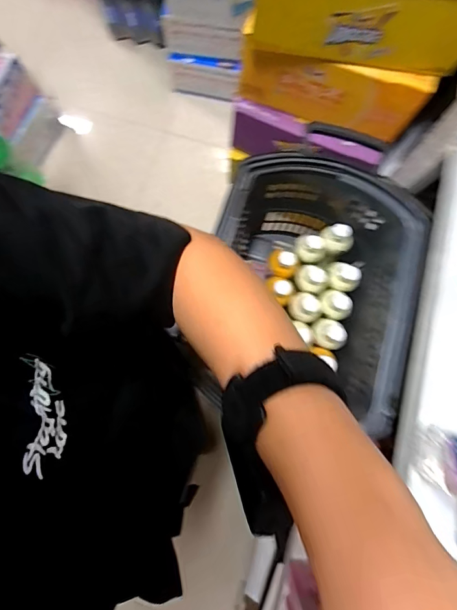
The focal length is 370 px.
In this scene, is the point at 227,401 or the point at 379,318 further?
the point at 379,318

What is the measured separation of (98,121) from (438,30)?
136.1 centimetres

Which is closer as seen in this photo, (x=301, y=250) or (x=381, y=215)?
(x=381, y=215)

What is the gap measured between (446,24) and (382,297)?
0.50 m

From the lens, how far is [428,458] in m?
0.52

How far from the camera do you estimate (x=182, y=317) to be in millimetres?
270

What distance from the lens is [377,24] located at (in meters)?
0.59

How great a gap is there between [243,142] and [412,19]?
0.53m

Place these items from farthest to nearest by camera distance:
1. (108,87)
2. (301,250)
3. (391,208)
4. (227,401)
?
(108,87) > (301,250) > (391,208) > (227,401)

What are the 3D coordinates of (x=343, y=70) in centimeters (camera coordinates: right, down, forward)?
(23.8, -49.1, 69.9)

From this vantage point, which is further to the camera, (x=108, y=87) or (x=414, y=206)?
(x=108, y=87)

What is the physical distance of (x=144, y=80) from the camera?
1.61m

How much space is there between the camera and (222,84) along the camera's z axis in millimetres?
1409

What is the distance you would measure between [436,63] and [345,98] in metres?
0.18

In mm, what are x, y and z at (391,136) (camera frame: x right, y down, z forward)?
(378, -400, 823)

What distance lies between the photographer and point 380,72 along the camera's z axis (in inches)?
26.98

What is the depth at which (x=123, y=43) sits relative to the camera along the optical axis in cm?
151.4

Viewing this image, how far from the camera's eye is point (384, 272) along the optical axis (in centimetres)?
76.9

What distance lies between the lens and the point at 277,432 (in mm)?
207

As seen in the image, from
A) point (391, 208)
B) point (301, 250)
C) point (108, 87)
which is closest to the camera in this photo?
point (391, 208)

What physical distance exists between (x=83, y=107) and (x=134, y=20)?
0.45 meters

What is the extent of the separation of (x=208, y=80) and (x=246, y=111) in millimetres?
691

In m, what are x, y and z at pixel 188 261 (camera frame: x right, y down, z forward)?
(-0.030, -0.036, 0.273)
